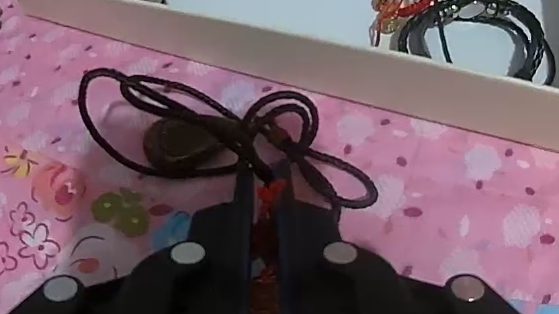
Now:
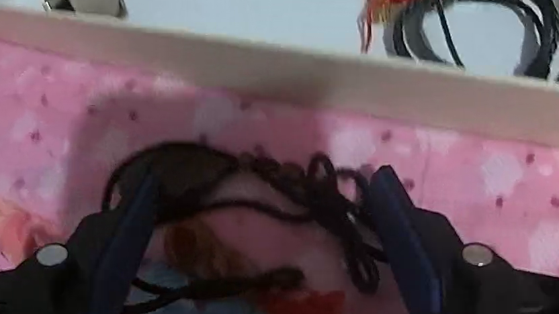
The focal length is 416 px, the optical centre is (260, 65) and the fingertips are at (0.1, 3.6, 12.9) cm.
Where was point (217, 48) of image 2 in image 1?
[249, 34]
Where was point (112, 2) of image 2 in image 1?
out of view
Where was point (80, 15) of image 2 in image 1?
out of view
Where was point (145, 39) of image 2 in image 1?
[186, 24]
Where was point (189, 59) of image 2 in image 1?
[222, 46]
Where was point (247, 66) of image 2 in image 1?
[271, 54]
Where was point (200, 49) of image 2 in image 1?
[234, 36]
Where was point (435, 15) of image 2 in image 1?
[436, 29]
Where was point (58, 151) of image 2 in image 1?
[95, 115]
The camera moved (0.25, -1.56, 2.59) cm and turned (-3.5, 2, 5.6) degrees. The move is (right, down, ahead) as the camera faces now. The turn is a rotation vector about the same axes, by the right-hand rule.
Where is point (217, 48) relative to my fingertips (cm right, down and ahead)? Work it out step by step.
Match in image 1: (249, 34)
Lens distortion: small
With the camera's turn undone = (249, 34) rotated by (3.5, -2, -5.6) degrees = (230, 10)
Parallax in y = 10 − 48 = -38 px
Pixels from centre = 10 − 65 = -55 px
Depth = (focal length × move down − pixels from centre × move ahead) ÷ parallax = (416 × (-1.56) − (-55) × 2.59) ÷ (-38) = (-648.96 − (-142.45)) ÷ (-38) = -506.51 ÷ (-38) = 13.3 cm
Right of the camera = (x − centre x) × depth ÷ focal length = (217 − 260) × 13.3 ÷ 416 = -1.4 cm
Down from the camera = (y − centre y) × depth ÷ focal length = (48 − 65) × 13.3 ÷ 416 = -0.5 cm
Offset = (right, down, depth) − fingertips = (-1.4, -0.5, 13.3) − (0.1, 3.6, 12.9) = (-1.5, -4.1, 0.4) cm
If I closed now, would that point be between the fingertips? no
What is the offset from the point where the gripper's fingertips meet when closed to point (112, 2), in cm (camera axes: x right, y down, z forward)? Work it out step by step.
Match in image 1: out of view, so can't triangulate
Depth by eye ≈ 15.7 cm
Right of the camera ≈ -5.9 cm
Down from the camera ≈ -2.5 cm
Offset = (right, down, depth) − fingertips = (-5.9, -2.5, 15.7) − (0.1, 3.6, 12.9) = (-6.0, -6.1, 2.8) cm
If I closed now, would that point be between the fingertips? no
